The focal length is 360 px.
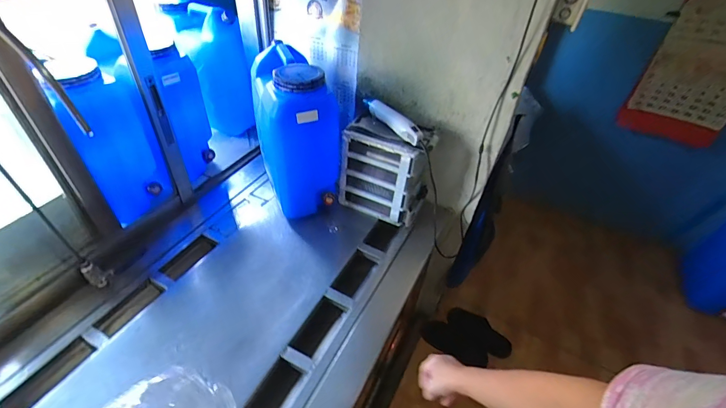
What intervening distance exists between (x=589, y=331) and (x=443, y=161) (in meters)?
1.240

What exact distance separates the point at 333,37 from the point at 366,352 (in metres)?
0.878

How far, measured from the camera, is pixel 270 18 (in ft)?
3.708

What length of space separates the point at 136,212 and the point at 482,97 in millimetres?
1005

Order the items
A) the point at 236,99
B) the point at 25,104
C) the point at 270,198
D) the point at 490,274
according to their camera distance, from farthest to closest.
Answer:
1. the point at 490,274
2. the point at 236,99
3. the point at 270,198
4. the point at 25,104

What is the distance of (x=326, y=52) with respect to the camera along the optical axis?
1101 mm

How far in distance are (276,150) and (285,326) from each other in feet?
1.417

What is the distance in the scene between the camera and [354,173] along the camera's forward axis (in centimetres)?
106.7

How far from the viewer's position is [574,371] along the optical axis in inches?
61.29

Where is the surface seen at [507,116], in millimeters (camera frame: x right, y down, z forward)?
(381, -231, 939)

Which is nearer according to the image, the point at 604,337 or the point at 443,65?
the point at 443,65

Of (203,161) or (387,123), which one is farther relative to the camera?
(203,161)

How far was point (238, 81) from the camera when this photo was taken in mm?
1333

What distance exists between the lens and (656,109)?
1.980 meters

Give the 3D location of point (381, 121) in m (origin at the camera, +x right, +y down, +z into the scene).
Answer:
(0.052, -0.236, 1.021)

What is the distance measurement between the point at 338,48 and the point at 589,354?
1.751 metres

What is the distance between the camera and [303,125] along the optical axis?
898 mm

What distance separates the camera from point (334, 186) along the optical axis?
1.136m

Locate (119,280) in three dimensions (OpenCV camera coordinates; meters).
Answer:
(-0.612, 0.192, 0.900)

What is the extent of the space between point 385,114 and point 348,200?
30.0cm

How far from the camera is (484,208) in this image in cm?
118.2

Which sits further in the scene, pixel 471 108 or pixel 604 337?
pixel 604 337

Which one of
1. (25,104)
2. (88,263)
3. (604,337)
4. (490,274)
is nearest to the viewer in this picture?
(25,104)
